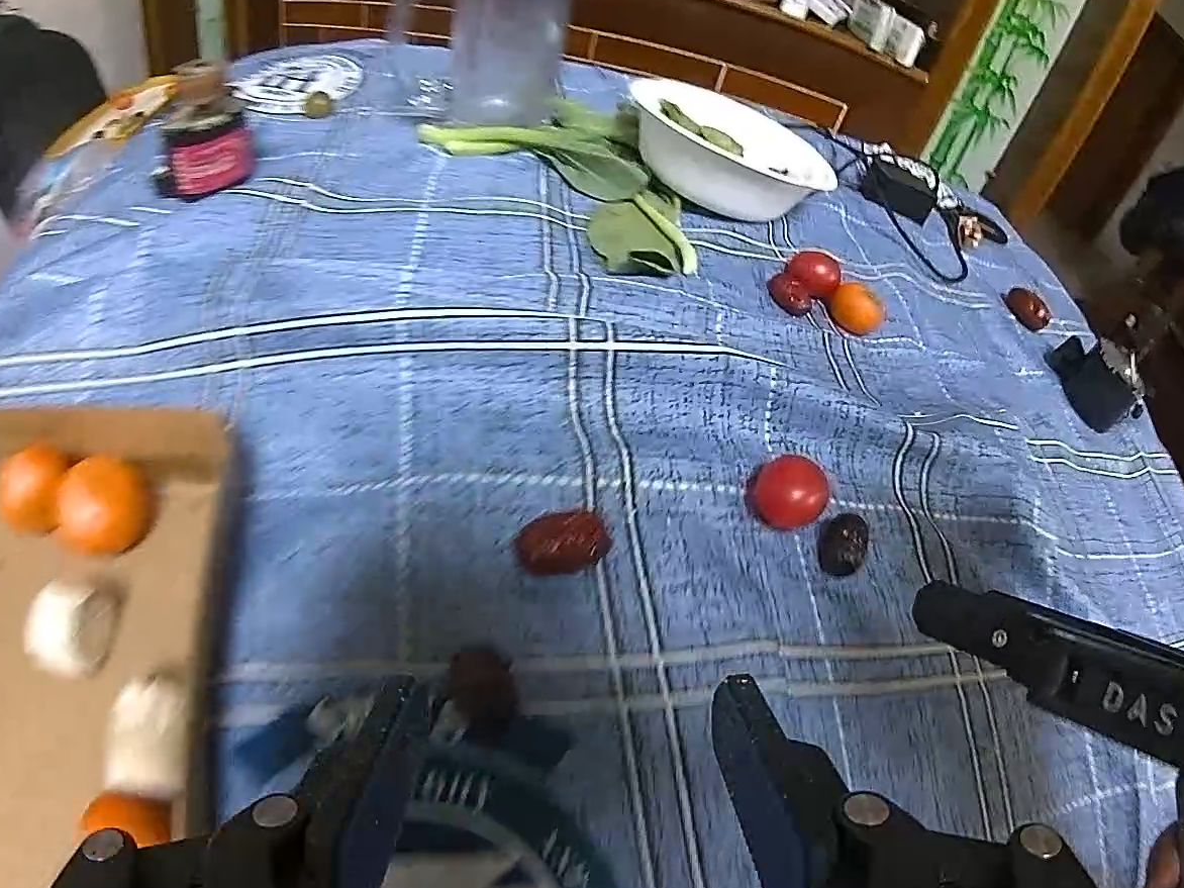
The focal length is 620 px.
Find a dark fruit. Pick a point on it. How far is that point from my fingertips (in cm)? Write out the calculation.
Where the fingertips would meet: pixel (570, 687), depth ≈ 13.1 cm
Dark fruit: pixel (565, 539), depth ≈ 20.7 cm
Ahead = object depth - fingertip depth = 20.7 - 13.1 = 7.6 cm
Right of the fingertips ≈ -0.2 cm
Down from the fingertips ≈ -3.0 cm
Straight-line distance = √(ahead² + right² + down²) = √(7.6² + (-0.2)² + (-3.0)²) = 8.2 cm
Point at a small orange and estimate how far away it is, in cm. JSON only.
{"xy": [105, 503], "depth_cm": 16.5}
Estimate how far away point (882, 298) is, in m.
0.357
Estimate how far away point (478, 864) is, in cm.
16.2
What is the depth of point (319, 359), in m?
0.241
